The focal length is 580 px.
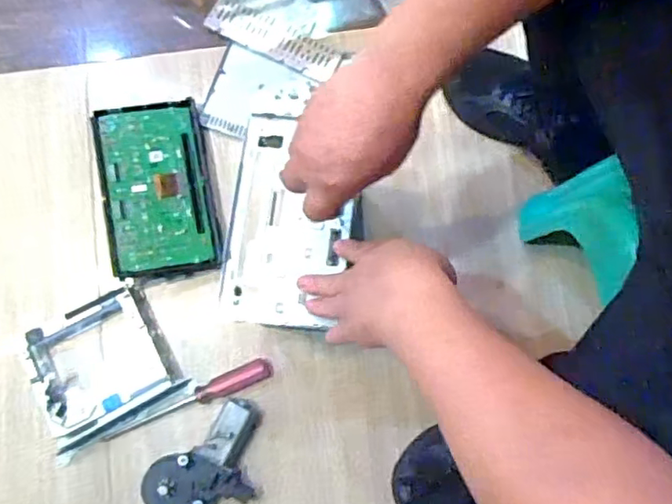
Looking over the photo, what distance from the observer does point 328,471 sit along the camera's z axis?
0.65m

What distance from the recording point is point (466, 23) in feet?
1.09

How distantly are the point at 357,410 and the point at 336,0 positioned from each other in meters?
0.52

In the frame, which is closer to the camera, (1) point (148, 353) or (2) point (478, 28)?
(2) point (478, 28)

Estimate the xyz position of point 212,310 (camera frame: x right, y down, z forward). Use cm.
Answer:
(-14.9, 7.1, 70.6)

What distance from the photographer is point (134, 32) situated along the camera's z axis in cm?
76.4

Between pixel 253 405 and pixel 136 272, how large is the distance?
20.3 centimetres

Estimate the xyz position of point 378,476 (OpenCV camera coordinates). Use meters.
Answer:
(0.047, 0.247, 0.637)

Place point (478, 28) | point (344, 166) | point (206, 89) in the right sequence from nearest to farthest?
1. point (478, 28)
2. point (344, 166)
3. point (206, 89)

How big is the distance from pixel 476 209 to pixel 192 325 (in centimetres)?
37.2

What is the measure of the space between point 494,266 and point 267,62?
0.39 metres

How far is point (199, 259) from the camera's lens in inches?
27.09

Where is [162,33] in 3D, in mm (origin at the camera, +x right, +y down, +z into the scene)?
(-224, -283, 758)

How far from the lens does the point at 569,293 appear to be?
0.67 meters

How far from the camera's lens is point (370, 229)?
0.70 m

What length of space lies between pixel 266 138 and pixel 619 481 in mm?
428

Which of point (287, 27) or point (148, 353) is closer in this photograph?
point (148, 353)

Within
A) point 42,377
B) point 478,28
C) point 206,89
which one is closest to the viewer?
point 478,28

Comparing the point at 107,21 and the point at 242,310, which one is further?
the point at 107,21

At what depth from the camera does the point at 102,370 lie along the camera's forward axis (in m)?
0.69

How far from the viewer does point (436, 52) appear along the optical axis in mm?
345

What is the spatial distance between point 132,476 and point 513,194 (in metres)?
0.57

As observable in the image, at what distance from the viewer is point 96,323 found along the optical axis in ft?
2.31
